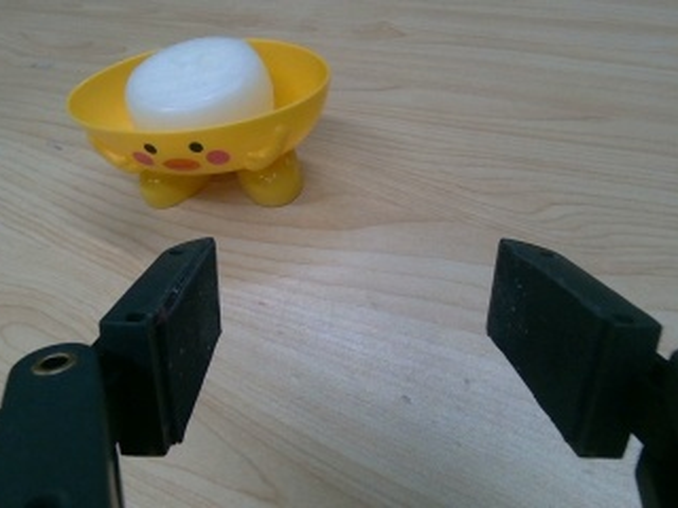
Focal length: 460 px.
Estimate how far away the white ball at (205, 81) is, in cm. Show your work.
Physical size ≈ 6.4 cm
Edge pixels: (125, 92), (268, 74)
Size in the image = √((268 − 125)² + (92 − 74)²) = 144 px
Distance = focal length × physical size ÷ size in the image = 460 × 6.4 ÷ 144 = 20.4 cm
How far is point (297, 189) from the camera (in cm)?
23.3
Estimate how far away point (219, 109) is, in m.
0.193
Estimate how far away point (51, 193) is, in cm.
26.7
